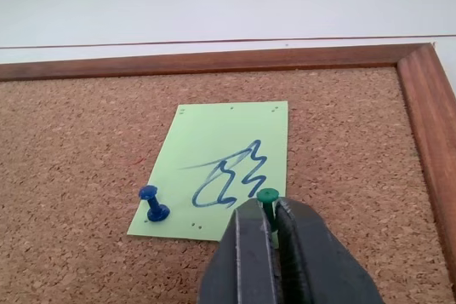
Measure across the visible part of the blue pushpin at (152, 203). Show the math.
Physical size ≈ 1.4 cm
Endpoints: (144, 186), (162, 221)
Apparent size = sqrt((162 - 144)^2 + (221 - 186)^2) = 39 px
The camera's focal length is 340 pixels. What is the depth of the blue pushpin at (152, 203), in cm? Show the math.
Distance = focal length * physical size / apparent size = 340 * 1.4 / 39 = 12.2 cm
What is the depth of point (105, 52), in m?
0.23
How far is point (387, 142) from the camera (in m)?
0.13
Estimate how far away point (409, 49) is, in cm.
16.4
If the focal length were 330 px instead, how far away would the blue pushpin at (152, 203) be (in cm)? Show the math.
Distance = focal length * physical size / apparent size = 330 * 1.4 / 39 = 11.8 cm
